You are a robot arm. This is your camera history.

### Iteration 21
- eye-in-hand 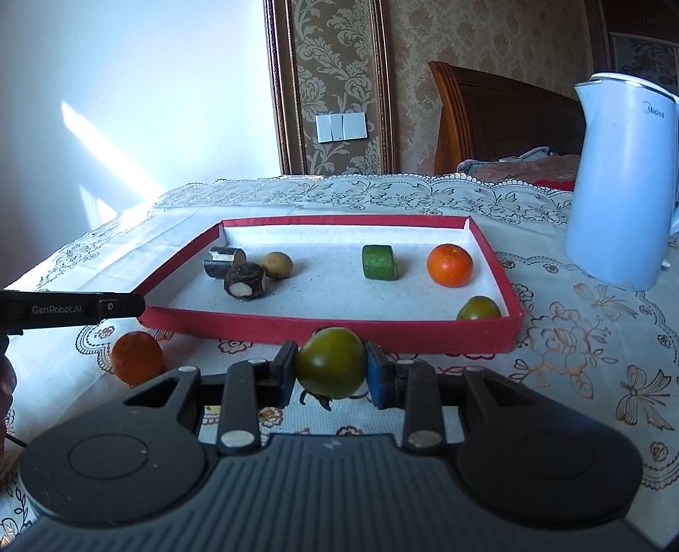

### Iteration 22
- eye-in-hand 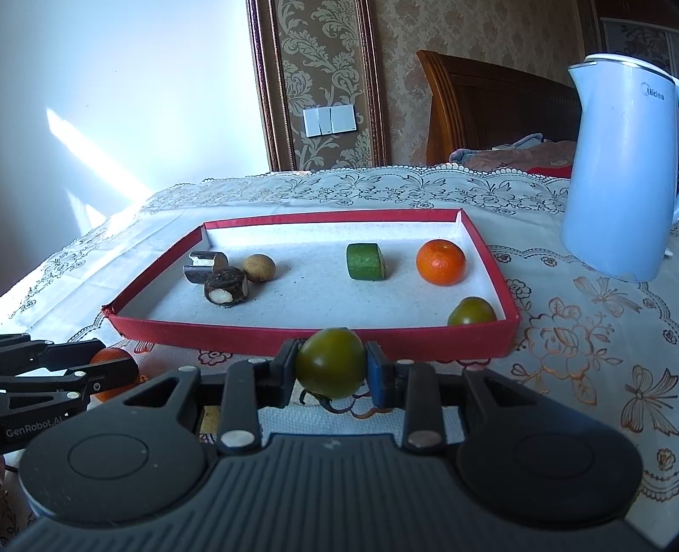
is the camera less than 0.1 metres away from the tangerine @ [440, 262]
Nope.
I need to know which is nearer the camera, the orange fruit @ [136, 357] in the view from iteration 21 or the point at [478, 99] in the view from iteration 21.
The orange fruit @ [136, 357] in the view from iteration 21.
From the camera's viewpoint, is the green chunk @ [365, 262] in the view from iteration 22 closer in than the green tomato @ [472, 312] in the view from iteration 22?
Nope.
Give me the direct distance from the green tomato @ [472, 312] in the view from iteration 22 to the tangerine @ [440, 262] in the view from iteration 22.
0.072 metres.
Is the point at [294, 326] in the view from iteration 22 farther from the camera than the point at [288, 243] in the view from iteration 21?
Nope.
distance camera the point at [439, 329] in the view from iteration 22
0.180 metres.
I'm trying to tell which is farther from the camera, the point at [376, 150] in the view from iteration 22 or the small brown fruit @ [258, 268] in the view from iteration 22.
The point at [376, 150] in the view from iteration 22.
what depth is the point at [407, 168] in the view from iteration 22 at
0.591 metres.
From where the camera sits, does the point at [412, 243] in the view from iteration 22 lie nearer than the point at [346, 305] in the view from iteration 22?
Nope.
